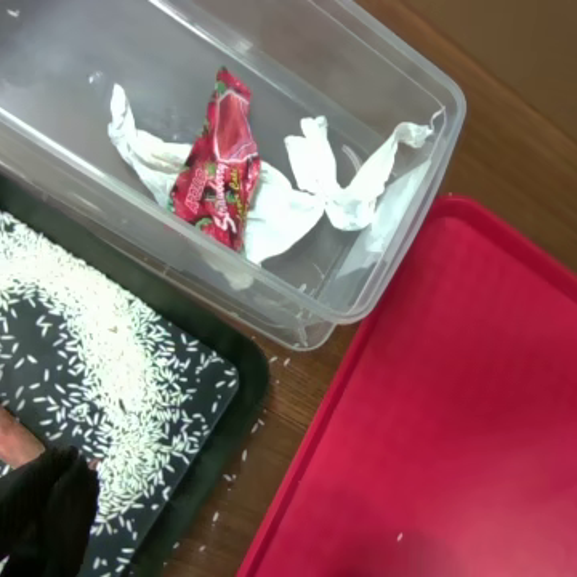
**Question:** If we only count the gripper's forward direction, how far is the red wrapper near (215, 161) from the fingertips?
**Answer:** 27.5 cm.

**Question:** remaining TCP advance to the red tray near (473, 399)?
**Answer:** Still 25.6 cm.

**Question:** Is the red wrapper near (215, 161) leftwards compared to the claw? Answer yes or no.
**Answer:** yes

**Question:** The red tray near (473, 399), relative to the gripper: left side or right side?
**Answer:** My answer: right.

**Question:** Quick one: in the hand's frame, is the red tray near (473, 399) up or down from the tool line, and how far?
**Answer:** It's 18.3 cm down in the gripper's frame.

